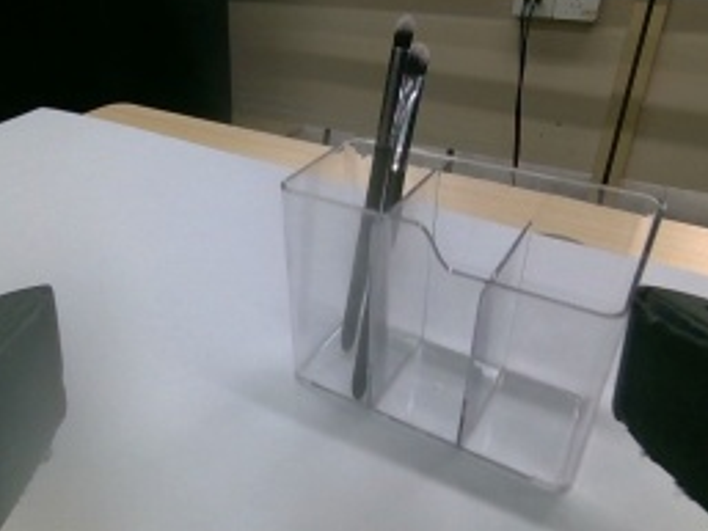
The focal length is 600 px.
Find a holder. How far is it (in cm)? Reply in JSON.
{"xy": [486, 331], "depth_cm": 20.8}
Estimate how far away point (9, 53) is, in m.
1.149
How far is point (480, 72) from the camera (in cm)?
142.7
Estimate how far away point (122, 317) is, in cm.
33.4
